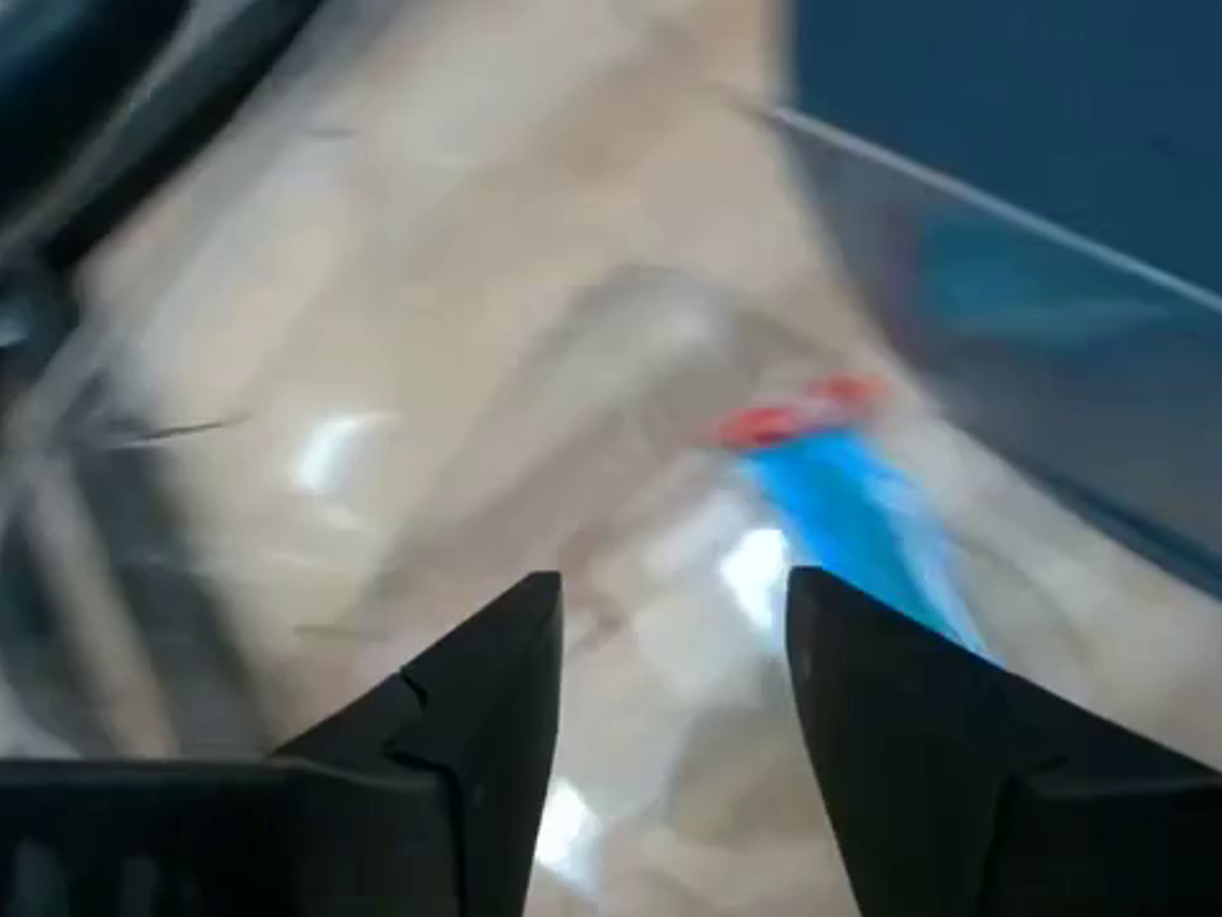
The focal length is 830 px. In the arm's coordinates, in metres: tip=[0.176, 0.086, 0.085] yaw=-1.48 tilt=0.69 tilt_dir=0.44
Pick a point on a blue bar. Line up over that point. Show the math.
Blue bar: pixel (856, 508)
Where the gripper would land: (759, 658)
Gap right in the picture ≈ 0.026 m
Gap up in the picture ≈ 0.034 m
Picture right, in the arm's axes = (cos(yaw), sin(yaw)) = (cos(-1.48), sin(-1.48)) = (0.091, -0.996)
Picture up, in the arm's axes = (-sin(yaw), cos(yaw)) = (0.996, 0.091)
Move = gap right · picture right + gap up · picture up = 0.026 · (0.091, -0.996) + 0.034 · (0.996, 0.091) = (0.036, -0.023) m
Target = tip + move = (0.176, 0.086) + (0.036, -0.023) = (0.212, 0.063) m
Distance to move = √(0.036² + (-0.023)²) = 0.043 m
Already lined up (within 0.02 m)? 0.043 ≥ 0.02, so no
